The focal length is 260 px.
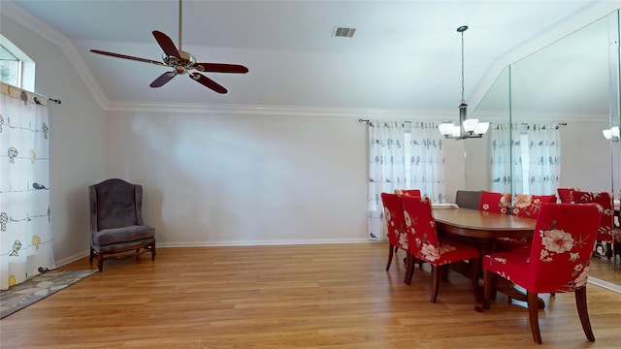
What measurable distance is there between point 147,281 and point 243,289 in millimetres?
1103

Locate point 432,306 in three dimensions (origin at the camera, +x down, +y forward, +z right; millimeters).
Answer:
(1162, 2258, 1069)

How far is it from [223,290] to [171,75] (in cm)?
212

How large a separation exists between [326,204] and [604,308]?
3290 mm

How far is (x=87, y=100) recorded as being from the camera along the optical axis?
3.82 m

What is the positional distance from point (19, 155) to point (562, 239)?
191 inches

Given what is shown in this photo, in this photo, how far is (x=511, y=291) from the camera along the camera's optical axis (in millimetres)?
2199

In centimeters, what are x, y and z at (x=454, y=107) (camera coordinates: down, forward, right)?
(-120, 458, 256)

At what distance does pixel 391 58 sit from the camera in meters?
3.67

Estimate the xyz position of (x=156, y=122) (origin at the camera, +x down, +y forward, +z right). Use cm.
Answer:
(-86, 427, -255)

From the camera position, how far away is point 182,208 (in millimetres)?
4289

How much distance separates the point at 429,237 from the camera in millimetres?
2320

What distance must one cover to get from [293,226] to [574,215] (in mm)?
3508

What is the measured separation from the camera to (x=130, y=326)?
1.96 meters

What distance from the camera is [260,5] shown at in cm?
262

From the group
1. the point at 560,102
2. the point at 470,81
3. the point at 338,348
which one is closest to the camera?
the point at 338,348

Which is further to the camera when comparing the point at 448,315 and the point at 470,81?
the point at 470,81

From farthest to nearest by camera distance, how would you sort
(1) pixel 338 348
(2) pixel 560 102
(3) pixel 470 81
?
(3) pixel 470 81 > (2) pixel 560 102 > (1) pixel 338 348

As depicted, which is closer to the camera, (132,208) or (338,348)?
(338,348)

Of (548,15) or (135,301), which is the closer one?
(135,301)

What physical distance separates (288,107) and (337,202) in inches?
73.2

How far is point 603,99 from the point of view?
8.95 feet

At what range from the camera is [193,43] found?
3.23 metres
